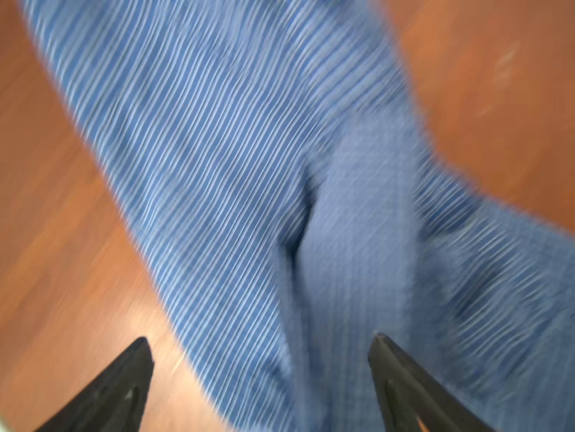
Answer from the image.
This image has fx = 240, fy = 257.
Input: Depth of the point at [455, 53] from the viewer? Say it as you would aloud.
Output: twenty-five centimetres
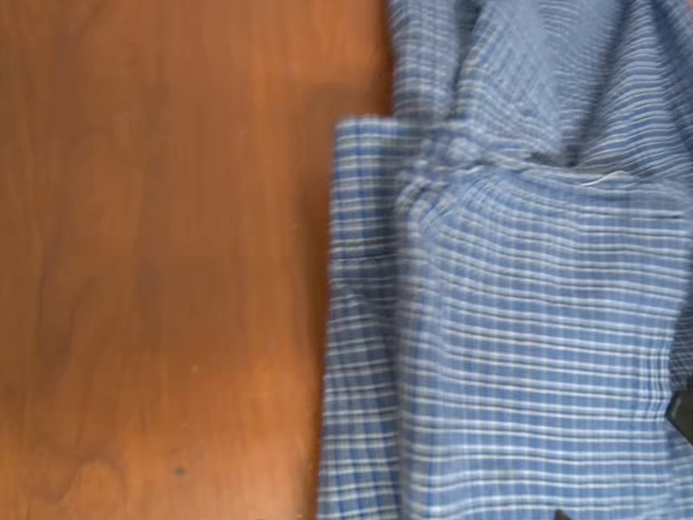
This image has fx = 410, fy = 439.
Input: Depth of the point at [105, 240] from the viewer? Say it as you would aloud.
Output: eighteen centimetres
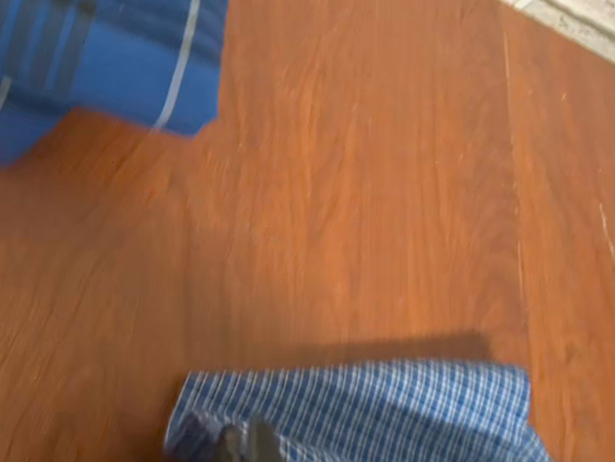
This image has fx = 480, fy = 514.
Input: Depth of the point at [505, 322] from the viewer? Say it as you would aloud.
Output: thirty-five centimetres
